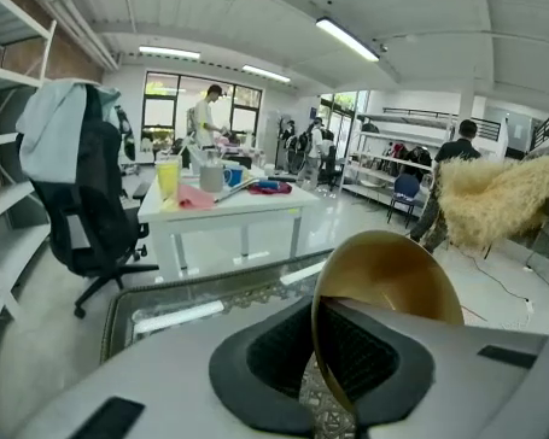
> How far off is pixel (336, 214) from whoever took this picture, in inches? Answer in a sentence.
From the viewpoint of this photo, pixel (336, 214) is 109.2 inches away.
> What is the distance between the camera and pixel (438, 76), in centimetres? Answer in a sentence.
The distance from the camera to pixel (438, 76) is 192.7 centimetres.
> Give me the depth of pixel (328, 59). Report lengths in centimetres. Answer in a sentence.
The distance from the camera to pixel (328, 59) is 282.8 centimetres.
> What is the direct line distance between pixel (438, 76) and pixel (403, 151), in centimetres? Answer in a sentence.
Pixel (403, 151) lies at a distance from pixel (438, 76) of about 169.9 centimetres.
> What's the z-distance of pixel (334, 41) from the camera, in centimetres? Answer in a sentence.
The distance between the lens and pixel (334, 41) is 214.4 centimetres.
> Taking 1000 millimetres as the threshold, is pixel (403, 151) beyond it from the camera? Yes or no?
Yes.
